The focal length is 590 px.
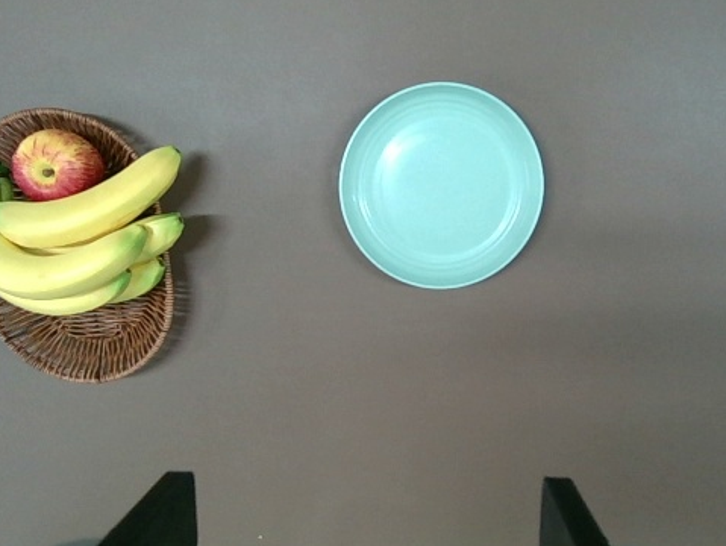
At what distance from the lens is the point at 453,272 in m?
0.594

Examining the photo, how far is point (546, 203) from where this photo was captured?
23.05 inches

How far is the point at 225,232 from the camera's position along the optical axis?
0.628 m

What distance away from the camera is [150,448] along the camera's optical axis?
2.256ft

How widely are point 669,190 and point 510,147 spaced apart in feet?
0.551

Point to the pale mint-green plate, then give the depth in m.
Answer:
[441, 185], 0.590 m

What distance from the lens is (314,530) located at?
68.8cm

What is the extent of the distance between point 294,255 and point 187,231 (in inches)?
4.55

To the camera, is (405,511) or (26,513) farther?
(26,513)

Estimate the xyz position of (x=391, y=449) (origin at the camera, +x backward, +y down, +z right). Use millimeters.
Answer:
(-657, 199, 33)

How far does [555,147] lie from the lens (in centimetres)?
57.5

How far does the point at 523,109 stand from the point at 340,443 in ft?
1.338

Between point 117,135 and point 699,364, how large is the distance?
639 mm

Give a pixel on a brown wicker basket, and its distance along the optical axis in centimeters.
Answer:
[84, 346], 65.6 centimeters

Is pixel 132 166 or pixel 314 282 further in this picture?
pixel 314 282

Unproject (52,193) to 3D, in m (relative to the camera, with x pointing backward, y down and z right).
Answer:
(-0.564, -0.073, -0.286)

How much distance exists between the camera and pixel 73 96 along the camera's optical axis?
615 millimetres

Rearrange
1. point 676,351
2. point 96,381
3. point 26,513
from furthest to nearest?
point 26,513
point 96,381
point 676,351

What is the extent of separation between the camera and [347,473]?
66.9 cm
